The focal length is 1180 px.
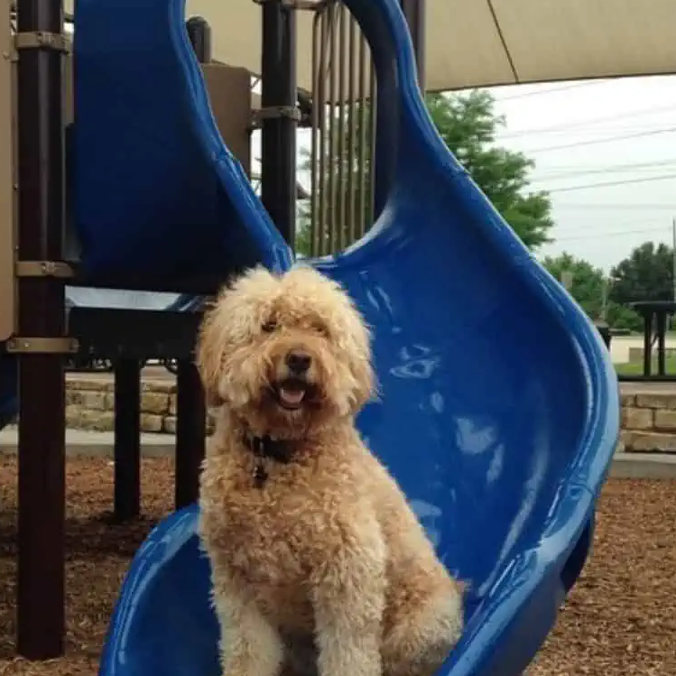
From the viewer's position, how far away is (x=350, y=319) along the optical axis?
2.47 m

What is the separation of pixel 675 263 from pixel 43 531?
56.1 m

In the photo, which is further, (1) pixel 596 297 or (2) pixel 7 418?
(1) pixel 596 297

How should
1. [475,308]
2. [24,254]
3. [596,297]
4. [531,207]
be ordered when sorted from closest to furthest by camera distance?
[475,308] < [24,254] < [531,207] < [596,297]

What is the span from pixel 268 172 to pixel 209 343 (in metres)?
3.01

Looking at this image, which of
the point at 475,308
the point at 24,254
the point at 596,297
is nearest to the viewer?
the point at 475,308

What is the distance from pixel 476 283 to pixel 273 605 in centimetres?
116

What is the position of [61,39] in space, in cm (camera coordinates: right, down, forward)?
(-90, -98, 386)

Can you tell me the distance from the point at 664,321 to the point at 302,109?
8.68m

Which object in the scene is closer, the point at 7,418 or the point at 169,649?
the point at 169,649

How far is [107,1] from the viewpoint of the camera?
3.59 metres

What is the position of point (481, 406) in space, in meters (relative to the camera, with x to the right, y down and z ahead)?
(0.36, 0.17, 2.99)

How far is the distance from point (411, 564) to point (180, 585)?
574mm

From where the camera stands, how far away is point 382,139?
3857 millimetres

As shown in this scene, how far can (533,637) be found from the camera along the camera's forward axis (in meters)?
2.21

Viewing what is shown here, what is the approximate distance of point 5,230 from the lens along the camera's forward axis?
3.85 metres

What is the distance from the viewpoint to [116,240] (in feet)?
12.7

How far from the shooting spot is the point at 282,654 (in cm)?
245

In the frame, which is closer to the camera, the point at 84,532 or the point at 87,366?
the point at 84,532

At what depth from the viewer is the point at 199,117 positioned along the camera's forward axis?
3.43m

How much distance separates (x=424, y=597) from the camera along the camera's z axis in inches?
93.4

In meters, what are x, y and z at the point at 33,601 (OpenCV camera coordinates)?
(-1.02, 0.88, 3.88)

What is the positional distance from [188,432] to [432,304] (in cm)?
278
